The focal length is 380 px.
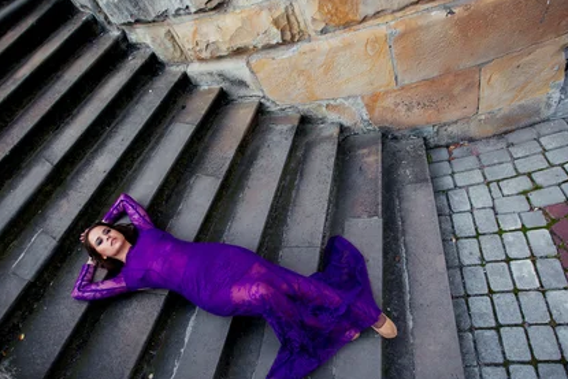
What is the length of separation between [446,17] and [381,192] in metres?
1.36

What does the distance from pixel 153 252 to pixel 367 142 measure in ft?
7.26

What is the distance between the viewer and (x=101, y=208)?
2876mm

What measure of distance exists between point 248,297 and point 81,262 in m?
1.31

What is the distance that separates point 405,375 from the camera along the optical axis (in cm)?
226

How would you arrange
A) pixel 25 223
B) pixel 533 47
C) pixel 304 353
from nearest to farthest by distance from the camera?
1. pixel 304 353
2. pixel 25 223
3. pixel 533 47

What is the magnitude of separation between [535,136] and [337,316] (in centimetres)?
258

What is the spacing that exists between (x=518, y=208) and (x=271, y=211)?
1.90 meters

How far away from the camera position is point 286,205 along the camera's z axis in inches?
123

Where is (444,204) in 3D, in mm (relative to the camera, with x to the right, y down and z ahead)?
(1327, 134, 3279)

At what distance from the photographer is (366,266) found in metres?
2.67

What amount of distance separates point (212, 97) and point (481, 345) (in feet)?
9.71

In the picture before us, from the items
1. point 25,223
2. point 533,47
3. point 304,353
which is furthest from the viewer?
point 533,47

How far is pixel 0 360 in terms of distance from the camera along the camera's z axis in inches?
82.9

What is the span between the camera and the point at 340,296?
2288mm

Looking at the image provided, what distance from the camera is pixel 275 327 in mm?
2191

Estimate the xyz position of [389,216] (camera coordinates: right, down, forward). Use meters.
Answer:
(0.84, 0.23, 3.14)

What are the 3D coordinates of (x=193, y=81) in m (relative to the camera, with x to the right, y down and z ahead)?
(-0.93, -1.10, 3.89)

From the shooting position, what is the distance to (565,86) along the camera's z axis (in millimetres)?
3530

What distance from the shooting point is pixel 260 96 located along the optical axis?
12.3 feet

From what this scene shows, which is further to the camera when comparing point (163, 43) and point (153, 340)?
point (163, 43)

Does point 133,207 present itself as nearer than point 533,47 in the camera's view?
Yes

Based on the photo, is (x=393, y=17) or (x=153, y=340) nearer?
(x=153, y=340)
